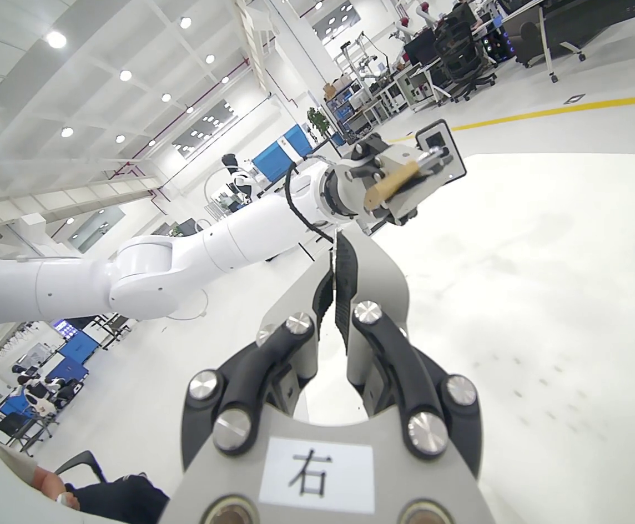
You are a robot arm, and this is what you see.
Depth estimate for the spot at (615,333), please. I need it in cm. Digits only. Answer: 20.9
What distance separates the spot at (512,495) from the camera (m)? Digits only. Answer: 0.186
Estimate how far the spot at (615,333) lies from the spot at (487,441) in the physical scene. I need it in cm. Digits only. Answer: 14.6
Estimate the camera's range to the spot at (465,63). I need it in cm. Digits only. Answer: 355.4
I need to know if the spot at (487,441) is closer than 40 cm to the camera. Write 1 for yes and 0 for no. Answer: 1
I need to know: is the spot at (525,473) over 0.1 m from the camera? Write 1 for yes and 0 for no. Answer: 1
